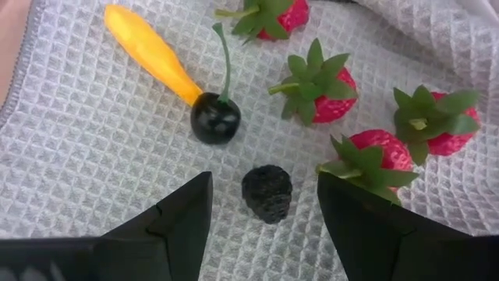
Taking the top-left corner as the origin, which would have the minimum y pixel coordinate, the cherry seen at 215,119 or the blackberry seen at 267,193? the cherry
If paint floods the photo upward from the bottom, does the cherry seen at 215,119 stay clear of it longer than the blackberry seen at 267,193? yes
